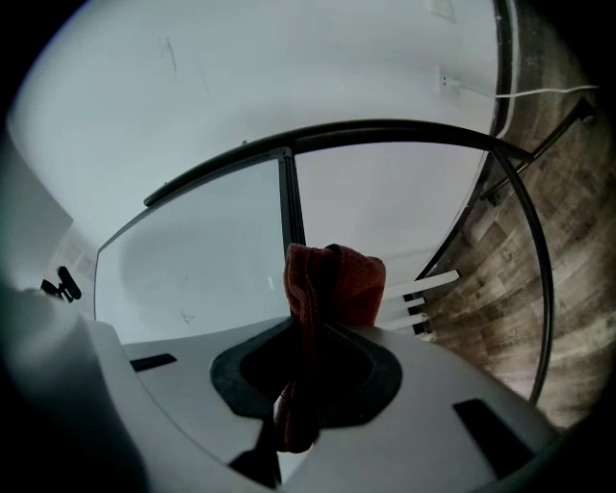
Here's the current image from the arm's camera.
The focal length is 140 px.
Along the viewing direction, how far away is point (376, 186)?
46 centimeters

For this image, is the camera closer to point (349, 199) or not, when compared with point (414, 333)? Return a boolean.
true

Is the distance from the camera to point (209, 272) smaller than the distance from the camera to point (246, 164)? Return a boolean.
true

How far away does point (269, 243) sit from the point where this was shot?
14 centimeters

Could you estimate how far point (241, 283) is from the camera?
14 centimeters

